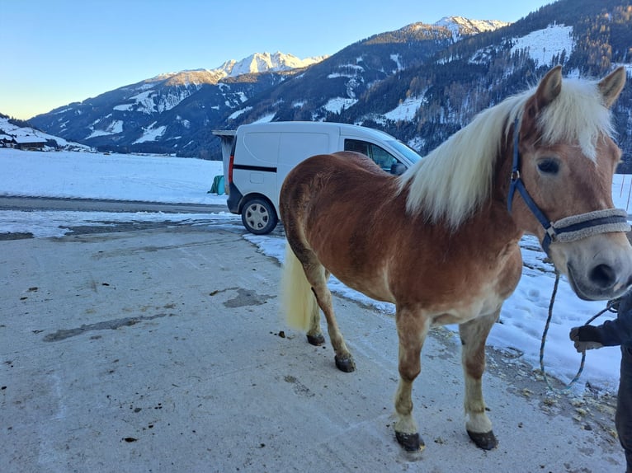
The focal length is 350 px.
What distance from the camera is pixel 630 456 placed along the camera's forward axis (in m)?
1.53

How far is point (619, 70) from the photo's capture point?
4.24 ft

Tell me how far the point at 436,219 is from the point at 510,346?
1943mm

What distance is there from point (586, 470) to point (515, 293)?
7.96ft

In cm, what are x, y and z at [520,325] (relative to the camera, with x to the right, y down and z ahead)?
(193, 84, 326)

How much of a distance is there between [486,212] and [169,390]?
7.18 feet

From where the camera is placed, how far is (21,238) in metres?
6.03

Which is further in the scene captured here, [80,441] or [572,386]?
[572,386]

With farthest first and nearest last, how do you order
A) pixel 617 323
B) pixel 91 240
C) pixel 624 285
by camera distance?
1. pixel 91 240
2. pixel 617 323
3. pixel 624 285

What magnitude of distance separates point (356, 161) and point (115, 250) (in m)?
4.38

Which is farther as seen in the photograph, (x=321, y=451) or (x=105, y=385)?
(x=105, y=385)

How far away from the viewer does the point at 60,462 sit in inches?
67.1

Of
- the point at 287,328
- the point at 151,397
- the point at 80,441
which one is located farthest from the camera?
the point at 287,328

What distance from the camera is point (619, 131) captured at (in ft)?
4.25

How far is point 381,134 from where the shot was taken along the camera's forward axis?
6715 mm

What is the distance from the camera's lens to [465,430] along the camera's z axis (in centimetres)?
203

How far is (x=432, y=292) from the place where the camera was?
1684mm

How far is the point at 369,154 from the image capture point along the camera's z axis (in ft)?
21.7

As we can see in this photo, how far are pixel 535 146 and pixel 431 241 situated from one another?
0.59 meters

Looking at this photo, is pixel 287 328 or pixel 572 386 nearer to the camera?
pixel 572 386

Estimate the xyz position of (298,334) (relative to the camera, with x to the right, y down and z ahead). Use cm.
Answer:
(-16, 90, 319)

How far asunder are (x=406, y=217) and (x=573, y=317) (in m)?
2.71

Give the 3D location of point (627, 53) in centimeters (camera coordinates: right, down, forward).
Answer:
(7020, -4119, 7794)
